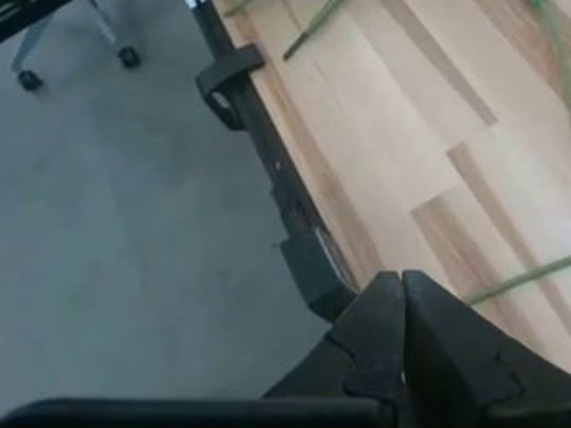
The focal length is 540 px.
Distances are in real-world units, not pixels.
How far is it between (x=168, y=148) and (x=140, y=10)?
61.6 cm

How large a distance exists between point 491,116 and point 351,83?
0.11m

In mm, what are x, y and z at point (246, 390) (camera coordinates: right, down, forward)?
(-85, 403, 1249)

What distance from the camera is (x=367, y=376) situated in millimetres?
63

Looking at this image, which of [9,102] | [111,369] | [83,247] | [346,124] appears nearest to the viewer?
[346,124]

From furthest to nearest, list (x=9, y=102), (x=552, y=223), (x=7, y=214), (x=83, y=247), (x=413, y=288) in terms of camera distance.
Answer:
(x=9, y=102) → (x=7, y=214) → (x=83, y=247) → (x=552, y=223) → (x=413, y=288)

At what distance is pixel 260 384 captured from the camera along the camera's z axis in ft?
4.08

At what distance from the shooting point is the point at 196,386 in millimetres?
1299

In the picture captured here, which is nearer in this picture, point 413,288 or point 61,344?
point 413,288

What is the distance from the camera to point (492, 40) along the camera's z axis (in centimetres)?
38.4

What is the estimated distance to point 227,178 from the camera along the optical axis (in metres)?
1.50

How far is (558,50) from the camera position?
0.36 m

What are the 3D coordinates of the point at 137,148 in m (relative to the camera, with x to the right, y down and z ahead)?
(-0.438, -0.197, 1.665)

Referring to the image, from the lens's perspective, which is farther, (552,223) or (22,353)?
(22,353)

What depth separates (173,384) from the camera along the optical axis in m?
1.32

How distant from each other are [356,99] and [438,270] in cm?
15.1

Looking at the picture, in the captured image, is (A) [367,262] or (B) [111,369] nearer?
(A) [367,262]

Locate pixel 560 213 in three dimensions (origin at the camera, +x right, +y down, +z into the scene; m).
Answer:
(0.174, 0.000, 0.320)

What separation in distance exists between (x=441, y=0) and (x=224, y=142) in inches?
46.50

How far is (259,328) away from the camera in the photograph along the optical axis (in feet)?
4.26

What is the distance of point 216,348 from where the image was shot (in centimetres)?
132.0

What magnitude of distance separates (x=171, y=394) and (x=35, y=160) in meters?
0.93

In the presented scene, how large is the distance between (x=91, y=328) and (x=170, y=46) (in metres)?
0.91
